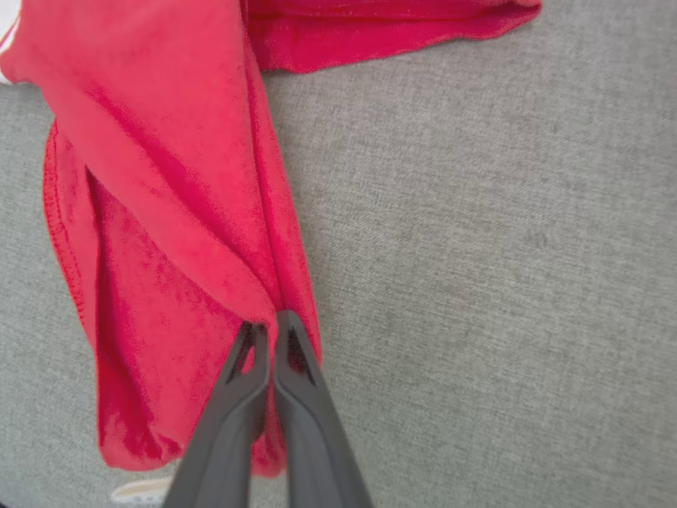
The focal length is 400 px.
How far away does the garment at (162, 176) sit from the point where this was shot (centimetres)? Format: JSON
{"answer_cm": 11.0}
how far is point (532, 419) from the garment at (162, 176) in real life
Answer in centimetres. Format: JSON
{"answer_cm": 12.8}
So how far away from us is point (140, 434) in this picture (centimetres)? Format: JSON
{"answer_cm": 12.1}
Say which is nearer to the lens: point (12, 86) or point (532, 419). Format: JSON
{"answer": "point (532, 419)"}
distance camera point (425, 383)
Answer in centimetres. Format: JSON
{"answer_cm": 12.6}
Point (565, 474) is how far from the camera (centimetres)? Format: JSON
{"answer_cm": 12.0}
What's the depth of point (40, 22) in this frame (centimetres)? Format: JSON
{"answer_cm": 13.3}
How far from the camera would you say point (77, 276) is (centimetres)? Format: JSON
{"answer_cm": 12.8}
